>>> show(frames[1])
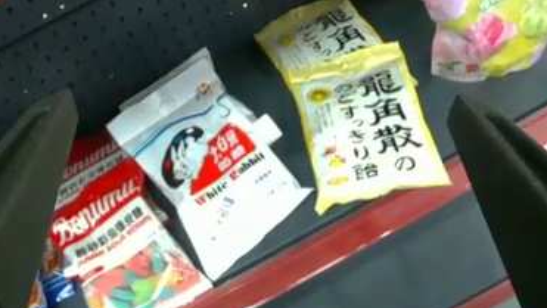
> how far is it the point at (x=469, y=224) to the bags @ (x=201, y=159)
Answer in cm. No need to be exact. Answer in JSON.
{"result_cm": 56}
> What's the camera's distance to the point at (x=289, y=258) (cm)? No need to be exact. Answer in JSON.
{"result_cm": 51}
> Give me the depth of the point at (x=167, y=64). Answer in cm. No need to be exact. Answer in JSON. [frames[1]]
{"result_cm": 63}
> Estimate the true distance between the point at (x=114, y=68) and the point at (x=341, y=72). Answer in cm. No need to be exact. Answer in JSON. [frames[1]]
{"result_cm": 28}
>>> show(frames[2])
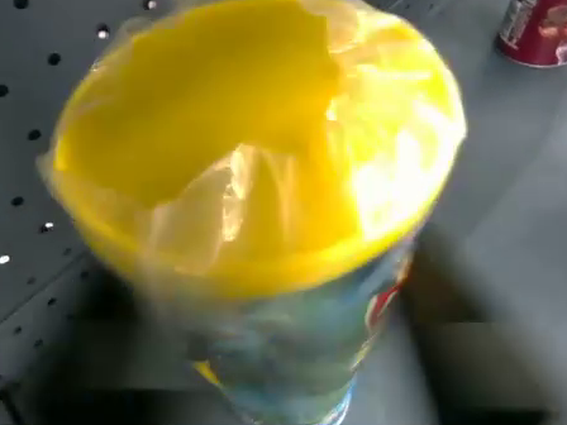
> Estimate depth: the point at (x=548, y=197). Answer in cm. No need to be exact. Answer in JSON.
{"result_cm": 31}
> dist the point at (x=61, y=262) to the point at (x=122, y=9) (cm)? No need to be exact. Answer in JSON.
{"result_cm": 15}
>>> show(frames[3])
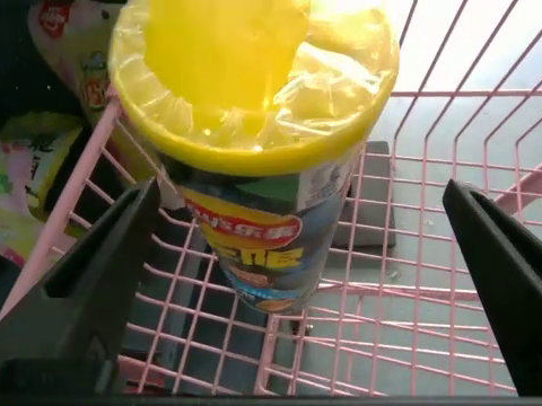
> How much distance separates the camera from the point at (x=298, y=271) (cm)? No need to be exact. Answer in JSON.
{"result_cm": 17}
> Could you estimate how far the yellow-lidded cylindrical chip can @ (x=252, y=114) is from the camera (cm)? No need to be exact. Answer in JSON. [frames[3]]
{"result_cm": 8}
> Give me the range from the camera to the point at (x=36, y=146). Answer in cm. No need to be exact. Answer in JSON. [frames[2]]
{"result_cm": 19}
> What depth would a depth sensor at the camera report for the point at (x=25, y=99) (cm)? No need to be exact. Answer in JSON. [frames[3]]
{"result_cm": 51}
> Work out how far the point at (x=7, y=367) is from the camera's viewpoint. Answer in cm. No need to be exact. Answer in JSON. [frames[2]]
{"result_cm": 24}
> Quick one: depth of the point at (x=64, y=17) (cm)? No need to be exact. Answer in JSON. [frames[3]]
{"result_cm": 32}
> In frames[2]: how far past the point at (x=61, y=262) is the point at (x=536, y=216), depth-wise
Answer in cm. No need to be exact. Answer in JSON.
{"result_cm": 6}
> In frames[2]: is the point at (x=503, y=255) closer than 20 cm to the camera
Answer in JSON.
{"result": false}
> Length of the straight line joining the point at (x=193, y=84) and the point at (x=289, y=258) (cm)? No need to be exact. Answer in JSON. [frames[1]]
{"result_cm": 23}
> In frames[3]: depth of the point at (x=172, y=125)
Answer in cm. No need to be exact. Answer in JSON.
{"result_cm": 8}
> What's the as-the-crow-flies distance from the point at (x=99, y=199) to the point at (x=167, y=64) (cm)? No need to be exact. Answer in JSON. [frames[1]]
{"result_cm": 21}
